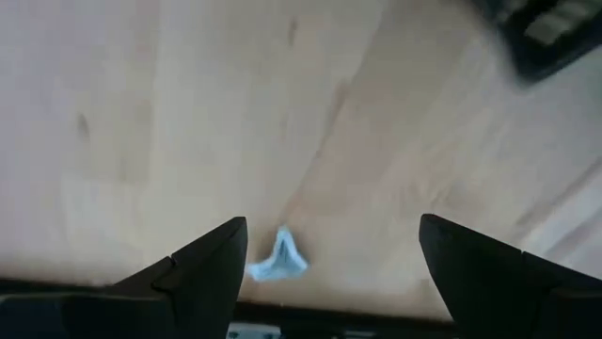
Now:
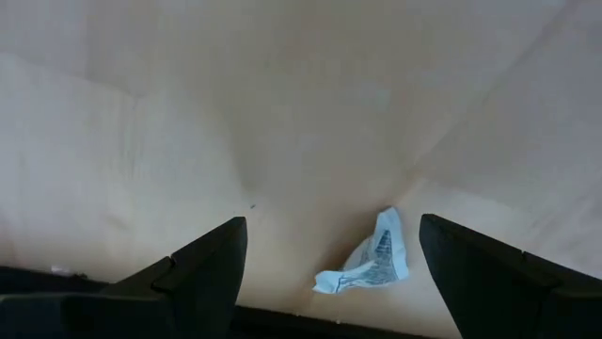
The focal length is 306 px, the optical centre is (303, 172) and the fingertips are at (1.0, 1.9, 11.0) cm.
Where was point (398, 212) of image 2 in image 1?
[289, 227]
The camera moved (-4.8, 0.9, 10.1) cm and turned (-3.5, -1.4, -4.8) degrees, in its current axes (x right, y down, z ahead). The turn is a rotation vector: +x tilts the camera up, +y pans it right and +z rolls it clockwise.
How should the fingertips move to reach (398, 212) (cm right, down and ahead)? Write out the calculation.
In image 1: (289, 227)
Lens distortion: small
Corrected for the turn = (289, 227) rotated by (3.5, 1.4, 4.8) degrees = (293, 207)
Disparity in x = 293 − 398 = -105 px
Pixels from centre = 293 − 303 = -10 px
Depth = (focal length × move right − pixels from centre × move ahead) / disparity = (306 × (-4.8) − (-10) × 10.1) / (-105) = (-1468.8 − (-101)) / (-105) = -1367.8 / (-105) = 13.0 cm
Right of the camera = (x − centre x) × depth / focal length = (398 − 303) × 13.0 / 306 = 4.0 cm
Down from the camera = (y − centre y) × depth / focal length = (212 − 172) × 13.0 / 306 = 1.7 cm
Offset = (right, down, depth) − fingertips = (4.0, 1.7, 13.0) − (1.0, 1.9, 11.0) = (3.0, -0.2, 2.0) cm
Between the fingers? no
